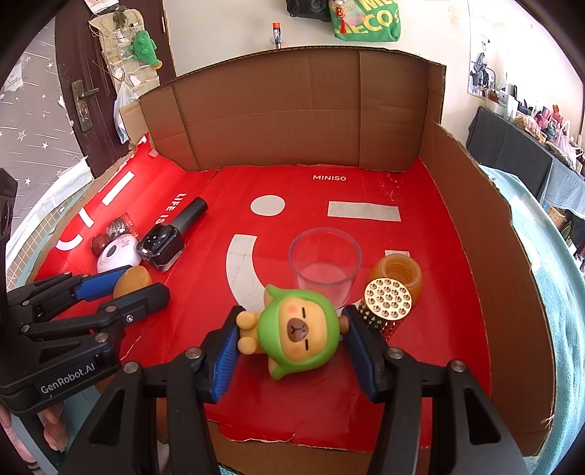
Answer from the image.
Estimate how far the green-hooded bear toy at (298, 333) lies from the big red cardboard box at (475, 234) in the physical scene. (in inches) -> 4.6 inches
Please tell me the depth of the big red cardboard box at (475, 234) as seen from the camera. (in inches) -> 4.0 inches
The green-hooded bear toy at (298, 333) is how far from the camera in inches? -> 3.6 inches
